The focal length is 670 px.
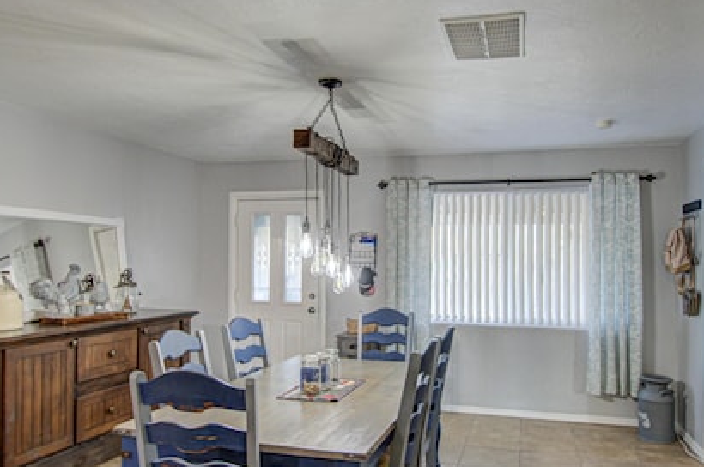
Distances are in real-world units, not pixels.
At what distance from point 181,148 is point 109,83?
2305mm

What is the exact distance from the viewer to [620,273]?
5.86 meters

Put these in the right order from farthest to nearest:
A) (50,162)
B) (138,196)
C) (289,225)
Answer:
(289,225) → (138,196) → (50,162)

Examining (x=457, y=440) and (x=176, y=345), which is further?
(x=457, y=440)

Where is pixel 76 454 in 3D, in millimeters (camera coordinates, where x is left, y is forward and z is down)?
(1767, 4118, 1416)

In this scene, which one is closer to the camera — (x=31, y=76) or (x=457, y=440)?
(x=31, y=76)

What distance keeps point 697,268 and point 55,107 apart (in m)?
4.74

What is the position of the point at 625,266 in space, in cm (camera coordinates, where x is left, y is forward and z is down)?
(-229, 587, 28)

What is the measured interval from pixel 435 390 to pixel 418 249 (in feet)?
9.21

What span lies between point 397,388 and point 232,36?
1.95 metres

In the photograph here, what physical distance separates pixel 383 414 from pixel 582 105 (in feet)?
8.41

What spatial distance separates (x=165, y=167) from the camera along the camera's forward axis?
20.4 ft

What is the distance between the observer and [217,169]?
275 inches

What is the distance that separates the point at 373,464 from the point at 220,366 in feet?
14.7

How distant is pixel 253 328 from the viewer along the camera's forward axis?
4026 mm

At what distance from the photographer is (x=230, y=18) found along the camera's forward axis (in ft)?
8.97

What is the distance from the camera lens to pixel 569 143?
584 centimetres

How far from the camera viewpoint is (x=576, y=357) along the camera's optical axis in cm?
609

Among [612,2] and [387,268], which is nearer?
[612,2]

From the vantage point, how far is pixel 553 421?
6.04 m

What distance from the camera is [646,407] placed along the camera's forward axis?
5509mm

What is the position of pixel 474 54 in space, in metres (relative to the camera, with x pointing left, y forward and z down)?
(-0.58, 3.28, -0.86)

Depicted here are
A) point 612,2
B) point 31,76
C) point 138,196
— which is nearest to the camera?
point 612,2
